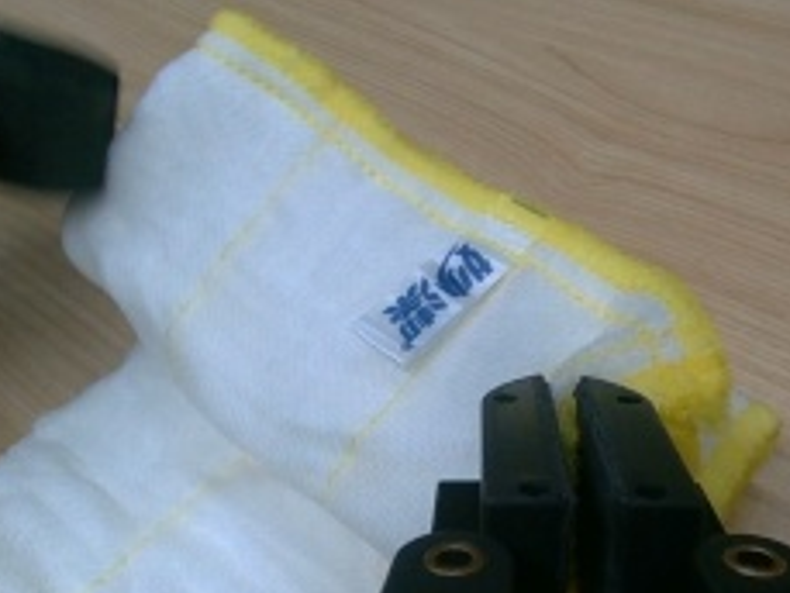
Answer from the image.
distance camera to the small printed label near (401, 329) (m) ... 0.111
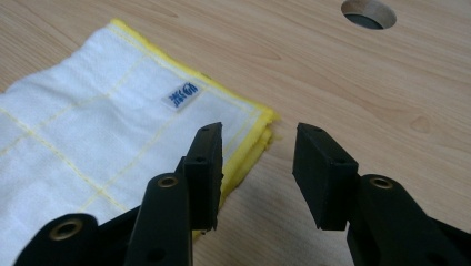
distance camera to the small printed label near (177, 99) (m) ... 0.150
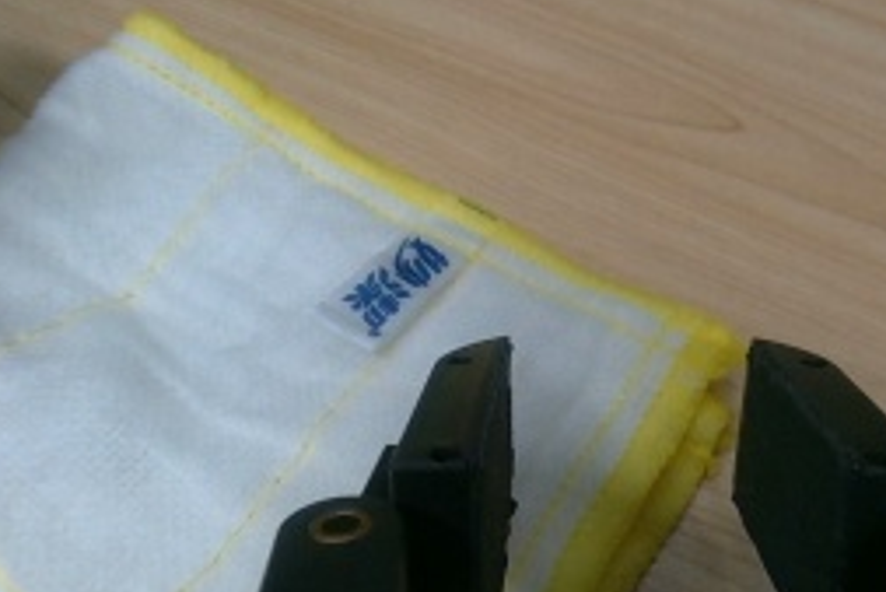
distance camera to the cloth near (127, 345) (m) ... 0.127
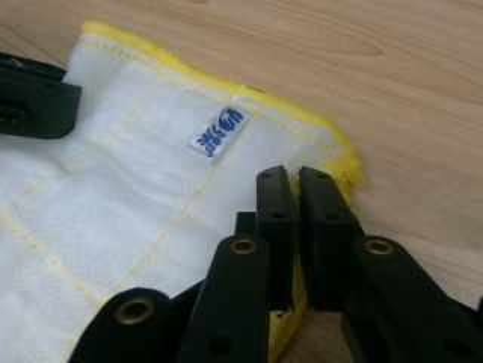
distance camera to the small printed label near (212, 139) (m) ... 0.111
